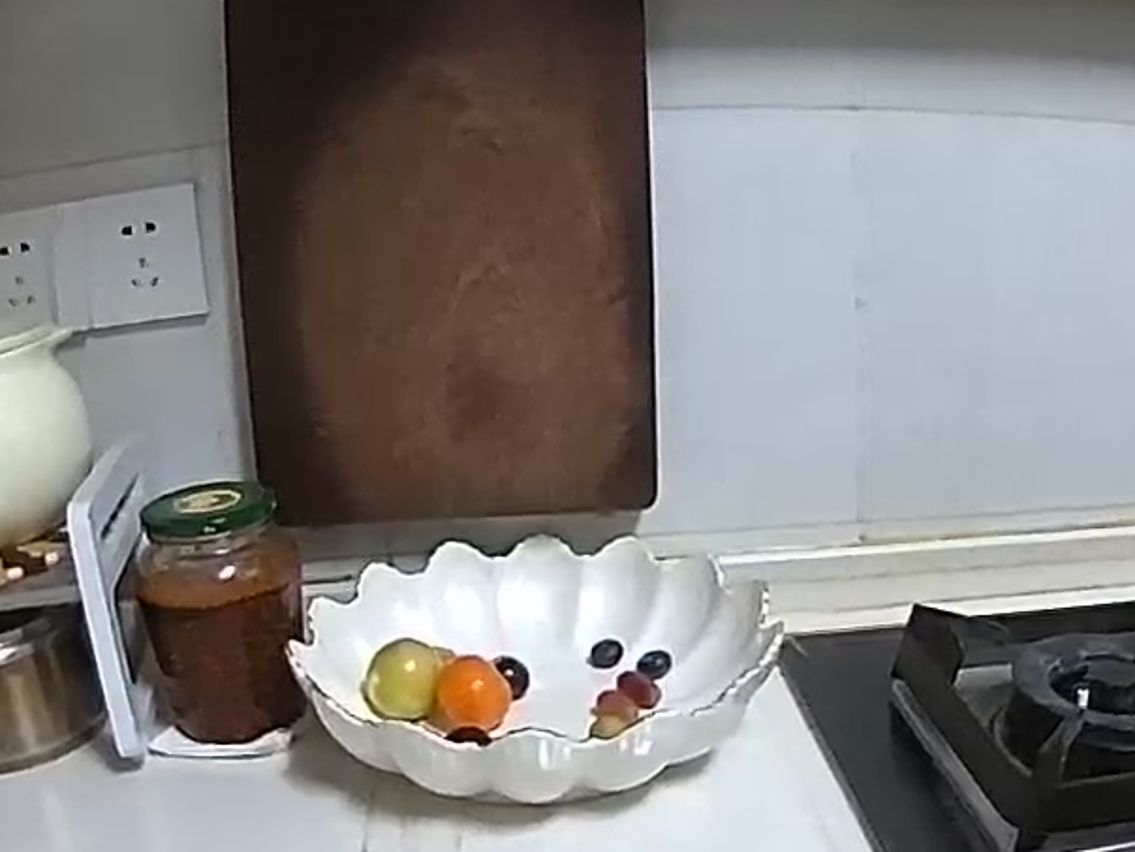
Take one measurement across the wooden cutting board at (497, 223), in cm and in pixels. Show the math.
Physical size ≈ 27.1 cm
Opposite edges: (232, 234), (651, 217)
Apparent size = sqrt((651 - 232)^2 + (234 - 217)^2) = 419 px
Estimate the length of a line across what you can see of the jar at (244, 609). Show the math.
Physical size ≈ 9.6 cm
Opposite edges: (147, 634), (300, 595)
Apparent size = sqrt((300 - 147)^2 + (634 - 595)^2) = 158 px
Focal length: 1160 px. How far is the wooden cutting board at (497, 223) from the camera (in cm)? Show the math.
Depth = focal length * physical size / apparent size = 1160 * 27.1 / 419 = 75.0 cm
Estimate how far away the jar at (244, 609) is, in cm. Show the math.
Depth = focal length * physical size / apparent size = 1160 * 9.6 / 158 = 70.5 cm
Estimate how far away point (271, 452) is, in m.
0.760
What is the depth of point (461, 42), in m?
0.674
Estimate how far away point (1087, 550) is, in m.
0.831
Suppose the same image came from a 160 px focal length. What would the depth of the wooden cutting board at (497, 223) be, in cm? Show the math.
Depth = focal length * physical size / apparent size = 160 * 27.1 / 419 = 10.3 cm
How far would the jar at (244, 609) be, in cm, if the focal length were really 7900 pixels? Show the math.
Depth = focal length * physical size / apparent size = 7900 * 9.6 / 158 = 480.0 cm
